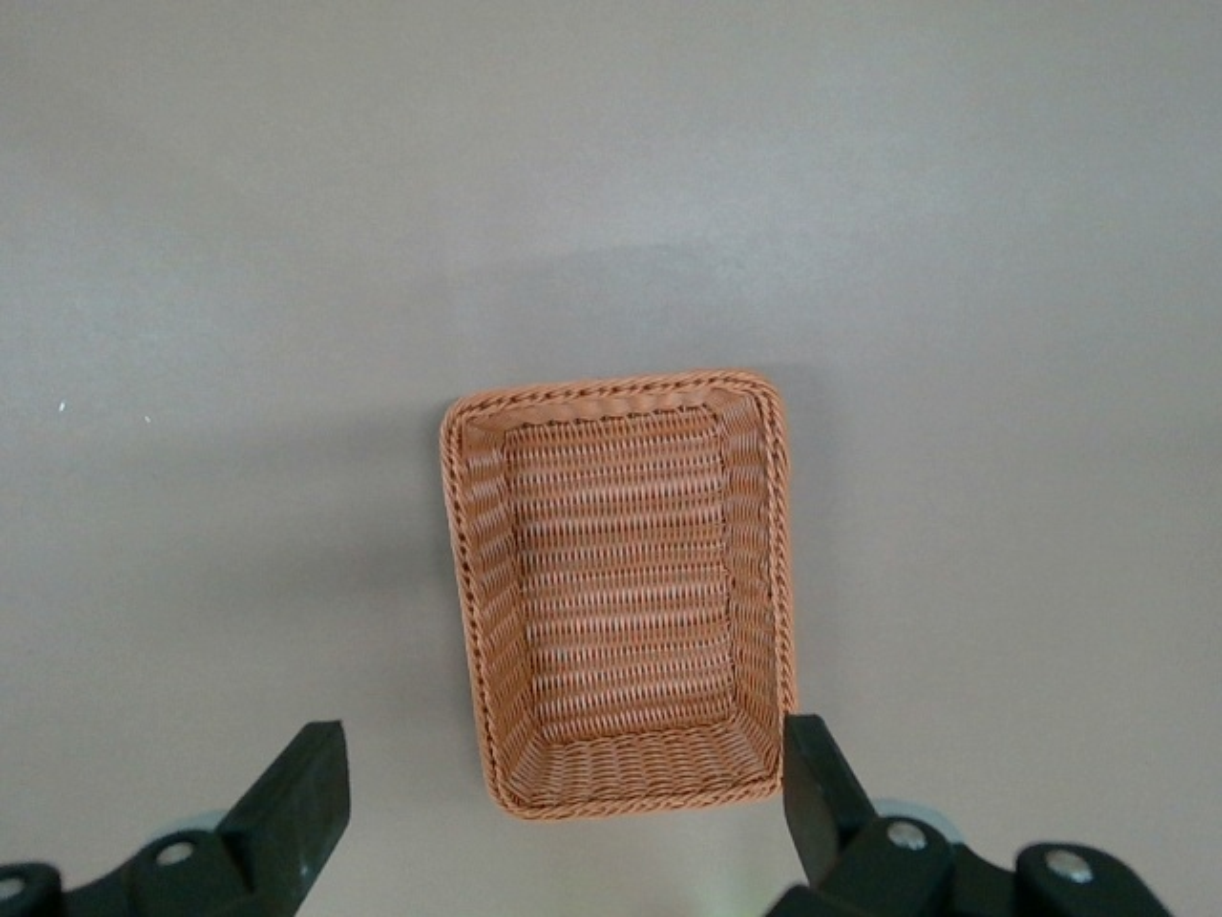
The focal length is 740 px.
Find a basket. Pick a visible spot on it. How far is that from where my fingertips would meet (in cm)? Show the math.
Where the fingertips would meet: pixel (567, 730), depth: about 16.4 cm
Basket: pixel (617, 505), depth: about 57.9 cm
Ahead = object depth - fingertip depth = 57.9 - 16.4 = 41.5 cm
Right of the fingertips: about 1.2 cm
Down from the fingertips: about -2.6 cm
Distance = sqrt(ahead^2 + right^2 + down^2) = sqrt(41.5^2 + 1.2^2 + (-2.6)^2) = 41.6 cm
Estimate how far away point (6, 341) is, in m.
0.555
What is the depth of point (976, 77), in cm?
52.5
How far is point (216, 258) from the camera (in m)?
0.545
